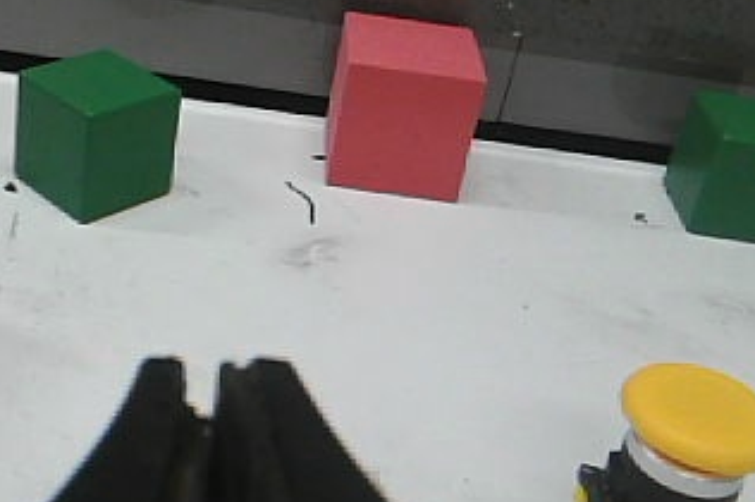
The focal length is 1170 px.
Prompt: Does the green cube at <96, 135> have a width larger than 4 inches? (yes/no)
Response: no

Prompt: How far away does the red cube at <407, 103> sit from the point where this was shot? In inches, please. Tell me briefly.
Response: The red cube at <407, 103> appears at a camera distance of 19.4 inches.

